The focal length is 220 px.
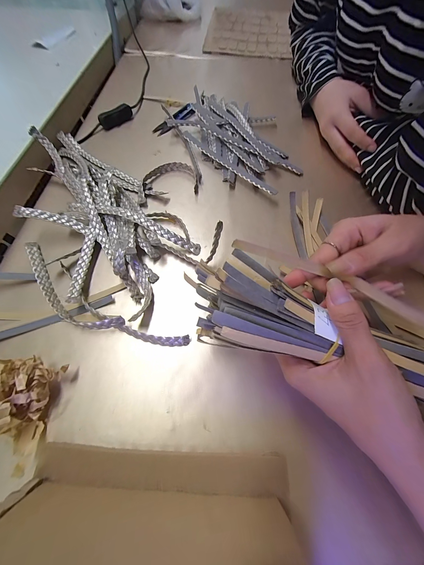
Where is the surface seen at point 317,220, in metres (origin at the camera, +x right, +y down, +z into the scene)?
(0.143, -0.084, 0.296)

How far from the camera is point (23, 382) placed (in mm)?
186

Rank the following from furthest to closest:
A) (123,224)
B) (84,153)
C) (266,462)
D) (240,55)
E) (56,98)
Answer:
(56,98) → (240,55) → (84,153) → (123,224) → (266,462)

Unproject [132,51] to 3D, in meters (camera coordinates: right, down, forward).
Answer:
(-0.184, -0.534, 0.502)

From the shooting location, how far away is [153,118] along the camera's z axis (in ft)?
1.29

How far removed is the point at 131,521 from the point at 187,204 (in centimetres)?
32.5

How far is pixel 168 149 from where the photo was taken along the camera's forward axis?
36.7 cm

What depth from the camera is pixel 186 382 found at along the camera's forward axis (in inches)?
8.75

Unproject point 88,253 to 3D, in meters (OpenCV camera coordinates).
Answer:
(-0.151, -0.035, 0.265)

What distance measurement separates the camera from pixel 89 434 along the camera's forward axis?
0.646 ft

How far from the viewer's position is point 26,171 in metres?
0.31

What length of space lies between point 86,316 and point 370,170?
16.40 inches

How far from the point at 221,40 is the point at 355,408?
0.79 metres

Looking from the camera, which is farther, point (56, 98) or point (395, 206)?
point (56, 98)

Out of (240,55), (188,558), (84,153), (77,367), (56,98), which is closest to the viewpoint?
(188,558)

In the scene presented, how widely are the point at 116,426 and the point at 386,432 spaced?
208 millimetres

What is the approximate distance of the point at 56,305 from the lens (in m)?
0.24

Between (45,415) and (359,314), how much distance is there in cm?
27.9

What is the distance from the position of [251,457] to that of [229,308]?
0.457ft

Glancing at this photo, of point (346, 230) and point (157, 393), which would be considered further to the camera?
point (157, 393)

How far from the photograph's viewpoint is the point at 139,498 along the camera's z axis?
16.7cm

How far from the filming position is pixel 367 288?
18.6 cm
